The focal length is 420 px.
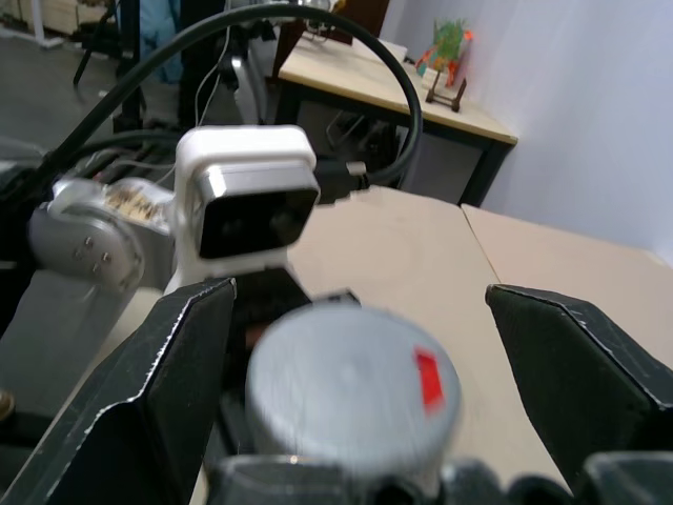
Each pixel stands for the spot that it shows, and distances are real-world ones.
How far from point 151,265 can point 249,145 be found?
0.425ft

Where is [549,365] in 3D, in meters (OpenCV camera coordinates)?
(0.042, 0.022, 0.079)

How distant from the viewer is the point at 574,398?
0.071 meters

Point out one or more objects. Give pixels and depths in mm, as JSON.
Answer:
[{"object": "grey lid", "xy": [351, 396], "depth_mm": 93}]

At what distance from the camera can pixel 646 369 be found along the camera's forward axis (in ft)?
0.204

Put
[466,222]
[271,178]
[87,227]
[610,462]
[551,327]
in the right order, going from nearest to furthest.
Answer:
[610,462], [551,327], [271,178], [87,227], [466,222]

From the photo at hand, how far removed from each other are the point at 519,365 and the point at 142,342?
76mm

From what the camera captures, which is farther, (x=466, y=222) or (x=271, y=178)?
(x=466, y=222)

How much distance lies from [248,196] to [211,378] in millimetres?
75

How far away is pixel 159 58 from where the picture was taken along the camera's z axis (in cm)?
16.3

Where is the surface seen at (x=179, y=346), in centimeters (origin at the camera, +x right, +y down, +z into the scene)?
(-2.5, 1.6, 6.7)

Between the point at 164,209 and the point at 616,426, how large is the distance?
9.15 inches

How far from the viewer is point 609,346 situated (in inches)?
2.62

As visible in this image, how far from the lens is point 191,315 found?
74 millimetres

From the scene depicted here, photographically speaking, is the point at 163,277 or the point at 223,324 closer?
the point at 223,324

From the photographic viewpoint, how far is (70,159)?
194 mm

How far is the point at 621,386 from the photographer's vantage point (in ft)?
0.203

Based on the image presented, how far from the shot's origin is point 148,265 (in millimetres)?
241
